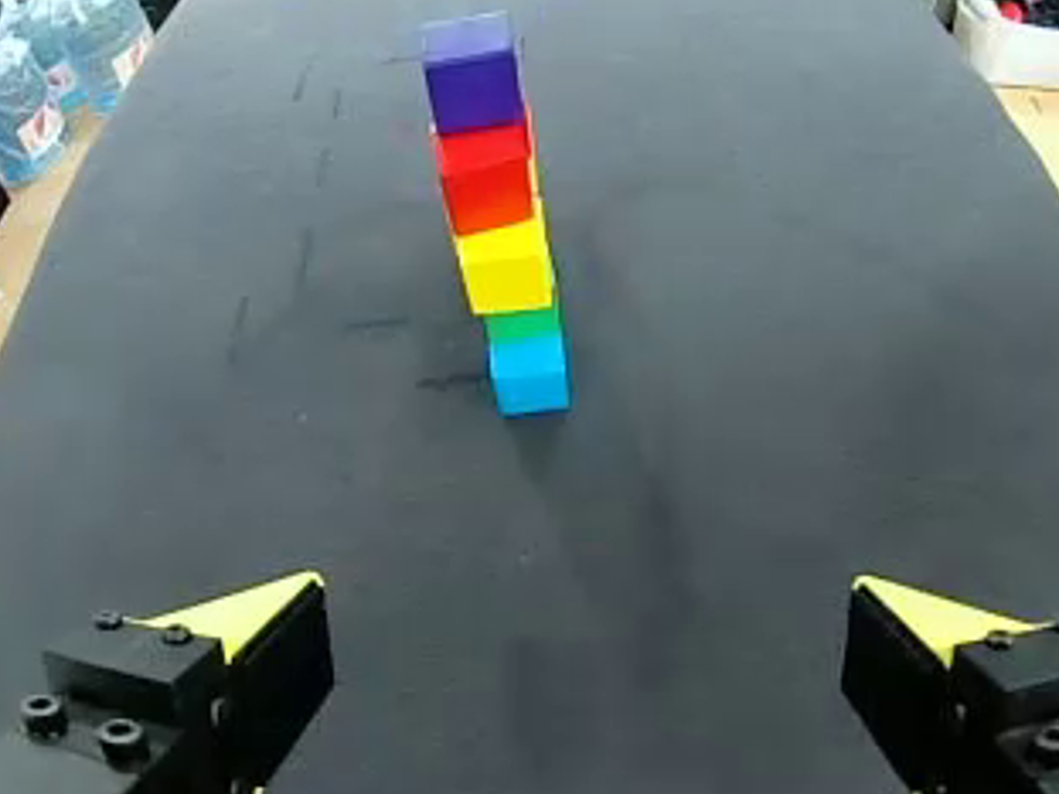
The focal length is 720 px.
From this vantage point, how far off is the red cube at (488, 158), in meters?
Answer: 0.23 m.
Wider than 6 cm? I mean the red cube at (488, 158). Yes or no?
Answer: No.
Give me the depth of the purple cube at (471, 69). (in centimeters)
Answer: 22 cm.
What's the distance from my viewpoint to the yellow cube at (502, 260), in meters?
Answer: 0.25 m.
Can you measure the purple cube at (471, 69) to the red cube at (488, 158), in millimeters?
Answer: 30 mm.
